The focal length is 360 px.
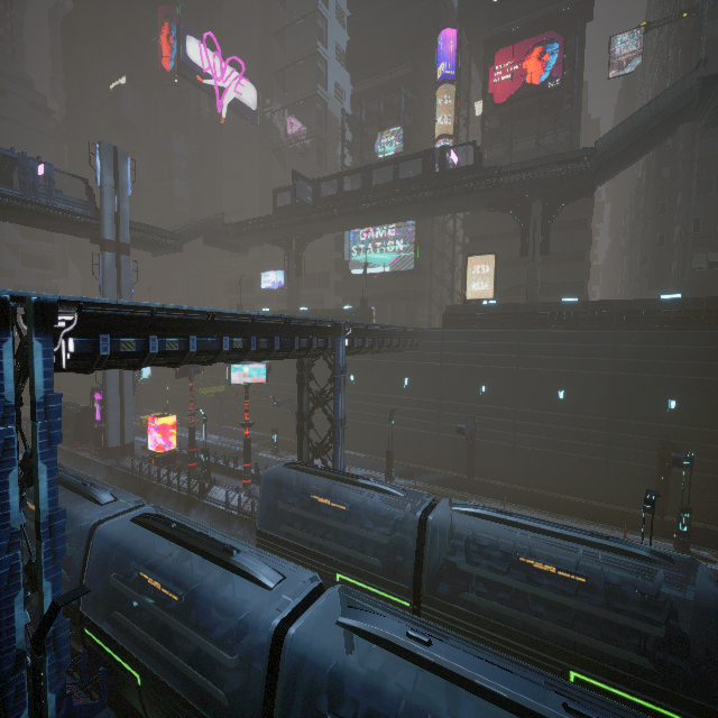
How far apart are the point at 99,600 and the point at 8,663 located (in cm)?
379

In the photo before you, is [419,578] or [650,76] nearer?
[419,578]

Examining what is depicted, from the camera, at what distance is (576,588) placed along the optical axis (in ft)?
35.8

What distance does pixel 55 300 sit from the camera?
8.89 meters

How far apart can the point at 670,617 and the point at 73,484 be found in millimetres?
21120

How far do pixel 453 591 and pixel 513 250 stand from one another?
3286 cm

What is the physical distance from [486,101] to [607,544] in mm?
42408

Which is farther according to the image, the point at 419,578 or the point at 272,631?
the point at 419,578

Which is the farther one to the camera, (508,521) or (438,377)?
(438,377)

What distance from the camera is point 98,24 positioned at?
7719 centimetres

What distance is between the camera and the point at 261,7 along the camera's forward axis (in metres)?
58.2

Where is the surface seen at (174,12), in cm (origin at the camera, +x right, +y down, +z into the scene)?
(-3515, -6592, 6838)

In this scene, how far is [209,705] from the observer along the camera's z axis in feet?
31.2

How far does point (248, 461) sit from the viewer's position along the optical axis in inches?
1007

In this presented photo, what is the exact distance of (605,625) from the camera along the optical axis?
1232cm

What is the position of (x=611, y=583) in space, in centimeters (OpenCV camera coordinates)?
(807, 717, 1145)

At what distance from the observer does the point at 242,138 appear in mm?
61781

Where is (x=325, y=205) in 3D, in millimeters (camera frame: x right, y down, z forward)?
(-3345, -15476, 36281)

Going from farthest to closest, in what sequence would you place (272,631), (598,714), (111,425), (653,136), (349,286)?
(349,286), (111,425), (653,136), (272,631), (598,714)

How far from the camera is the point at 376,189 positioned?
109 feet

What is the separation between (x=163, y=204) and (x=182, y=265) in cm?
1145

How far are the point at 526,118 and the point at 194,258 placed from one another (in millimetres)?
59475

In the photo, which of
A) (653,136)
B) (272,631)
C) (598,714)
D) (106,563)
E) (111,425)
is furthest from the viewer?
(111,425)
